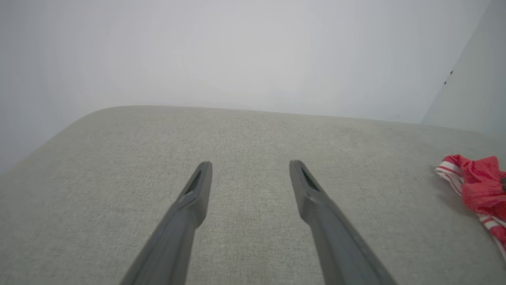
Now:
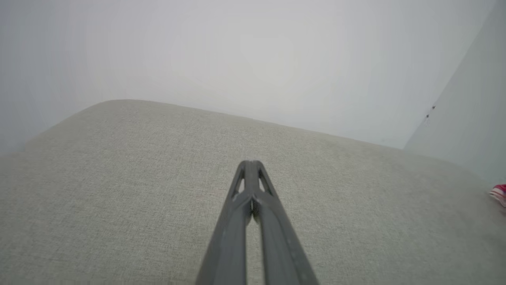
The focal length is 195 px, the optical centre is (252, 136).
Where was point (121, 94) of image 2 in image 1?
[112, 101]
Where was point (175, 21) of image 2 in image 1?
[154, 12]
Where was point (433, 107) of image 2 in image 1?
[451, 72]
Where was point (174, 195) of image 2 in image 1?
hidden
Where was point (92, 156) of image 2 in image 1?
[74, 181]
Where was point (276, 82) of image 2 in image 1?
[275, 65]
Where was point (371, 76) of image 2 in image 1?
[381, 46]
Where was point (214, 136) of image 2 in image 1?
[211, 138]
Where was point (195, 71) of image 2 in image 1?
[185, 66]
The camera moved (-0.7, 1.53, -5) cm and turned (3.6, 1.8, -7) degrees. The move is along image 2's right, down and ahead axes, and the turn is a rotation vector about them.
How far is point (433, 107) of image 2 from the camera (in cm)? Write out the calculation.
Match in image 1: (451, 72)
Lens distortion: too large to triangulate
Depth ≈ 70.2 cm
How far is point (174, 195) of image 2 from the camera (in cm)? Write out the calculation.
Match in image 1: hidden, so can't triangulate
Depth ≈ 24.8 cm
